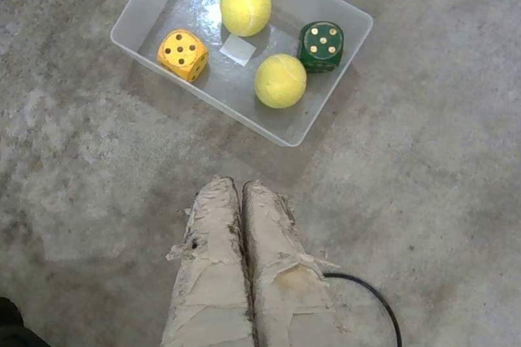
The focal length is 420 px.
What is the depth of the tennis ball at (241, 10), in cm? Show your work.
True span ≈ 6.2 cm
Endpoints: (221, 10), (270, 10)
Span in pixels = 270 − 221 = 49 px
Distance = focal length × true span ÷ span in pixels = 420 × 6.2 ÷ 49 = 53.1 cm
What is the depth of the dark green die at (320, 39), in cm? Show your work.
True span ≈ 5.9 cm
Endpoints: (320, 21), (320, 72)
Span in pixels = 72 − 21 = 51 px
Distance = focal length × true span ÷ span in pixels = 420 × 5.9 ÷ 51 = 48.6 cm
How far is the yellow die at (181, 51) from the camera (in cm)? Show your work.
True span ≈ 6.0 cm
Endpoints: (164, 40), (204, 67)
Span in pixels = √((204 − 164)² + (67 − 40)²) = 48 px
Distance = focal length × true span ÷ span in pixels = 420 × 6.0 ÷ 48 = 52.5 cm
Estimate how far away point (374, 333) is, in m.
0.558
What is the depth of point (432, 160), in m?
0.550
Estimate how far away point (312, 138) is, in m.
0.557
